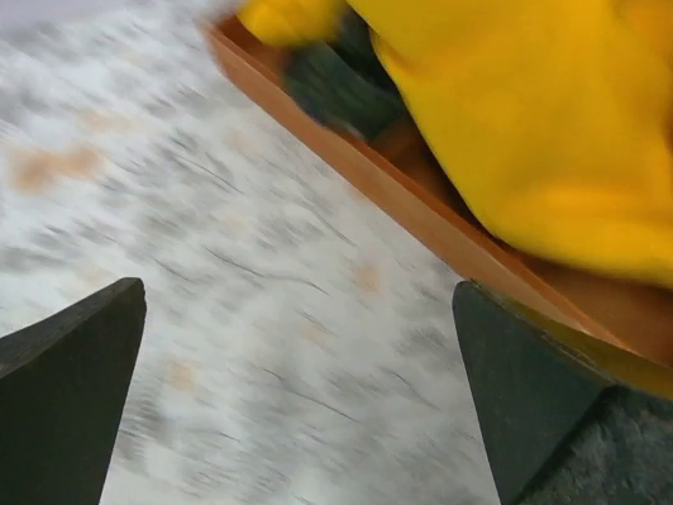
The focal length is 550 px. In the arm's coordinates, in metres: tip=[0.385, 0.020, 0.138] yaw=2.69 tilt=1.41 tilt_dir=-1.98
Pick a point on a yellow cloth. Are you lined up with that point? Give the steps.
Yellow cloth: pixel (539, 43)
Spot straight below the gripper: (370, 404)
Error right in the image ≈ 0.082 m
Error up in the image ≈ 0.086 m
Image right, in the arm's axes = (cos(yaw), sin(yaw)) = (cos(2.69), sin(2.69)) = (-0.900, 0.436)
Image up, in the arm's axes = (-sin(yaw), cos(yaw)) = (-0.436, -0.900)
Move = error right * image right + error up * image up = 0.082 * (-0.900, 0.436) + 0.086 * (-0.436, -0.900) = (-0.111, -0.042) m
Goal = tip + move = (0.385, 0.020) + (-0.111, -0.042) = (0.274, -0.022) m
Distance to move = sqrt((-0.111)^2 + (-0.042)^2) = 0.119 m
Lined up (within 0.02 m)? 0.119 >= 0.02, so no
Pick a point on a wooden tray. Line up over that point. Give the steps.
Wooden tray: pixel (640, 318)
Spot straight below the gripper: (370, 404)
Error right in the image ≈ 0.130 m
Error up in the image ≈ 0.031 m
Image right, in the arm's axes = (cos(yaw), sin(yaw)) = (cos(2.69), sin(2.69)) = (-0.900, 0.436)
Image up, in the arm's axes = (-sin(yaw), cos(yaw)) = (-0.436, -0.900)
Move = error right * image right + error up * image up = 0.130 * (-0.900, 0.436) + 0.031 * (-0.436, -0.900) = (-0.131, 0.029) m
Goal = tip + move = (0.385, 0.020) + (-0.131, 0.029) = (0.254, 0.049) m
Distance to move = sqrt((-0.131)^2 + 0.029^2) = 0.134 m
Already lined up (within 0.02 m)? 0.134 >= 0.02, so no
